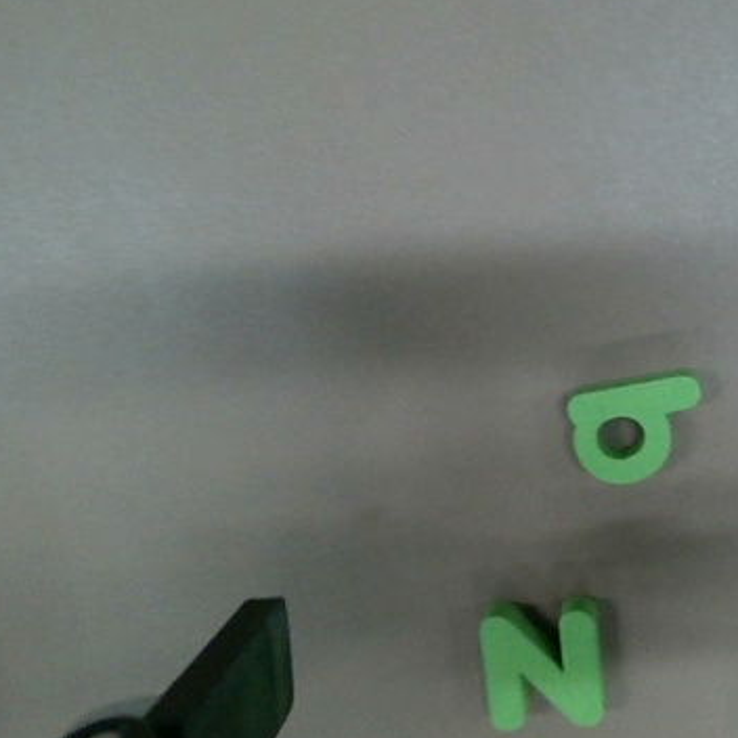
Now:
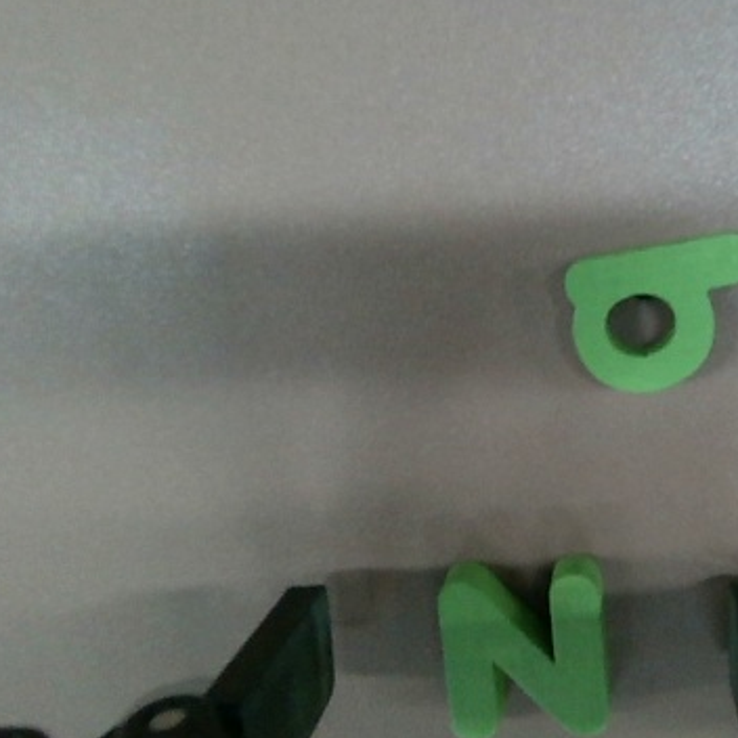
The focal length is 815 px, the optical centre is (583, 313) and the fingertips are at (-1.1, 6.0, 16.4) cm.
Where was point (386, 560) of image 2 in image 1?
[442, 600]
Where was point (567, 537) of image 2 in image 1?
[572, 583]
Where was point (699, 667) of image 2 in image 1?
[669, 678]
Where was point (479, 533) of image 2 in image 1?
[509, 581]
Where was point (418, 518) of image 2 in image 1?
[462, 570]
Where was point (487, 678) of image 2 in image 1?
[516, 685]
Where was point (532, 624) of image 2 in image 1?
[547, 645]
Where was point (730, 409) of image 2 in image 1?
[686, 494]
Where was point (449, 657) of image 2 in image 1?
[489, 670]
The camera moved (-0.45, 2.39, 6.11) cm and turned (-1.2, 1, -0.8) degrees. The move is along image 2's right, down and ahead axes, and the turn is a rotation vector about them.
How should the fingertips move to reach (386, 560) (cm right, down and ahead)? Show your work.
Same point in image 1: (442, 600)
Lens distortion: small
Corrected for the turn = (442, 600) rotated by (1.2, -1, 0.8) degrees = (424, 580)
Disparity in x = 424 - 386 = 38 px
Pixels from centre = 424 - 583 = -159 px
Depth = (focal length * move right - pixels from centre * move ahead) / disparity = (815 * (-0.45) - (-159) * 6.11) / 38 = (-366.75 - (-971.49)) / 38 = 604.74 / 38 = 15.9 cm
Right of the camera = (x - centre x) * depth / focal length = (386 - 583) * 15.9 / 815 = -3.8 cm
Down from the camera = (y - centre y) * depth / focal length = (560 - 313) * 15.9 / 815 = 4.8 cm
From the fingertips = (right, down, depth) - fingertips = (-3.8, 4.8, 15.9) - (-1.1, 6.0, 16.4) = (-2.7, -1.2, -0.5) cm
If I closed now, would that point be between the fingertips? maybe
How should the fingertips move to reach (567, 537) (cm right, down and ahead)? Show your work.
Same point in image 1: (572, 583)
Lens distortion: small
Corrected for the turn = (572, 583) rotated by (1.2, -1, 0.8) degrees = (554, 564)
Disparity in y = 564 - 537 = 27 px
Pixels from centre = 564 - 313 = 251 px
Depth = (focal length * move down - pixels from centre * move ahead) / disparity = (815 * 2.39 - 251 * 6.11) / 27 = (1947.85 - 1533.61) / 27 = 414.24 / 27 = 15.3 cm
Right of the camera = (x - centre x) * depth / focal length = (567 - 583) * 15.3 / 815 = -0.3 cm
Down from the camera = (y - centre y) * depth / focal length = (537 - 313) * 15.3 / 815 = 4.2 cm
From the fingertips = (right, down, depth) - fingertips = (-0.3, 4.2, 15.3) - (-1.1, 6.0, 16.4) = (0.8, -1.8, -1.1) cm
If I closed now, would that point be between the fingertips? maybe
